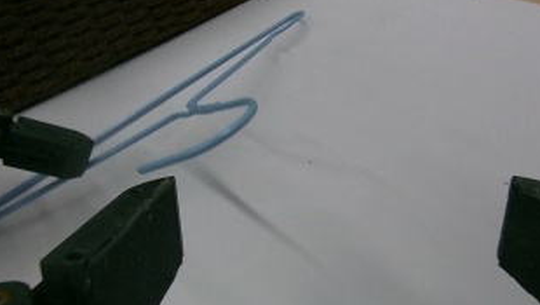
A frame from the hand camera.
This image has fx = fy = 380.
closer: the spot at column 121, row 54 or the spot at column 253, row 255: the spot at column 253, row 255
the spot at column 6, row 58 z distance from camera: 345 millimeters
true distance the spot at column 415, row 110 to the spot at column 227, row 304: 183 millimeters
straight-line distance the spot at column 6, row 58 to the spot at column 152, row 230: 342 millimeters
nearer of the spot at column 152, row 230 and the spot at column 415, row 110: the spot at column 152, row 230
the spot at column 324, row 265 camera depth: 194 millimeters
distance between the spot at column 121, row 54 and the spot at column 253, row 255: 279 millimeters
